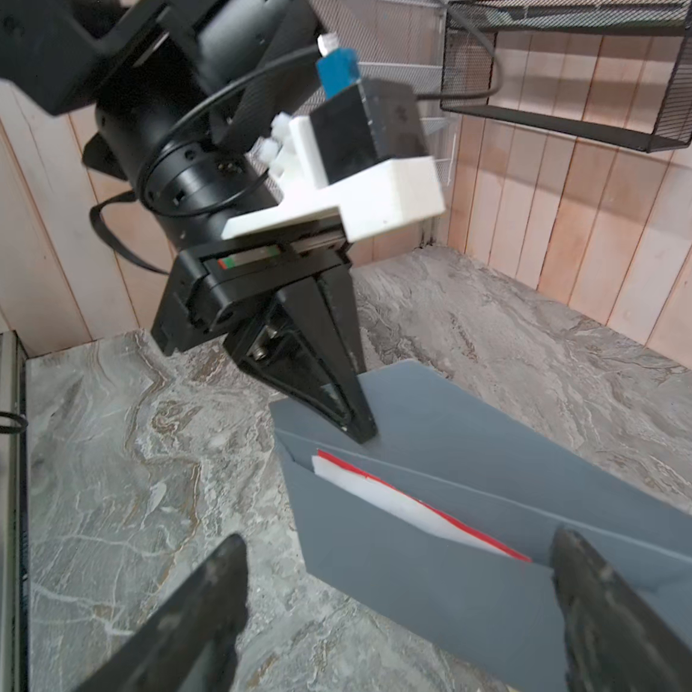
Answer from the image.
Prompt: Would the gripper have to move left or right to meet the grey envelope located at (x=445, y=446)?
Response: Right.

Prompt: would 0.2 m of forward travel leave the gripper short of the grey envelope located at (x=445, y=446)
(yes/no)
Response: No.

Prompt: Is the letter located at (x=394, y=498) less than 0.25 m away from the gripper tips or not? (yes/no)
Response: Yes.

